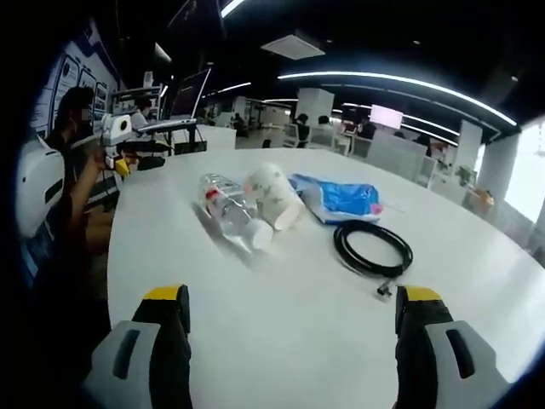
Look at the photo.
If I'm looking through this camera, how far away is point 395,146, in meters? 1.184
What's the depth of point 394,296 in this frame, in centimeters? 17.9
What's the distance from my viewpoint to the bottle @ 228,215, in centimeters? 22.1
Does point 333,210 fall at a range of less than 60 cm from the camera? yes
